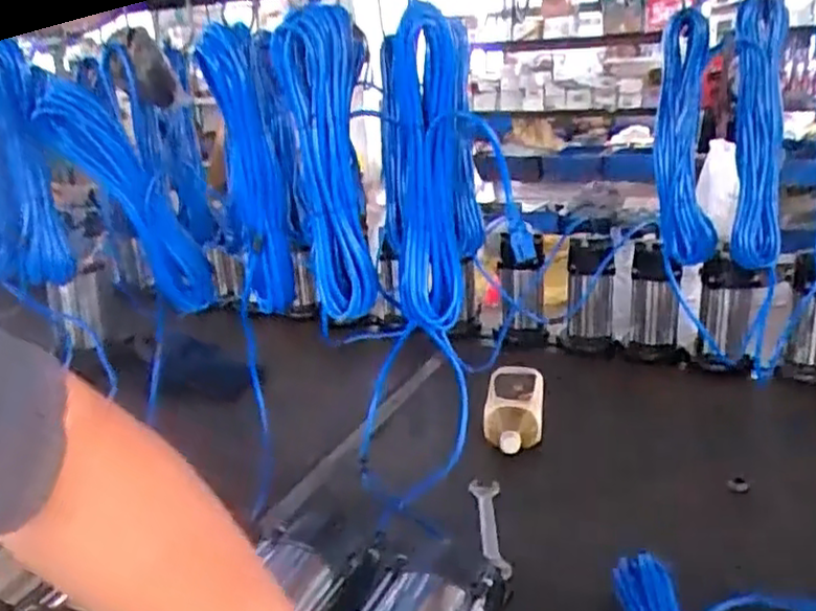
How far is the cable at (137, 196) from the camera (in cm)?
101.8
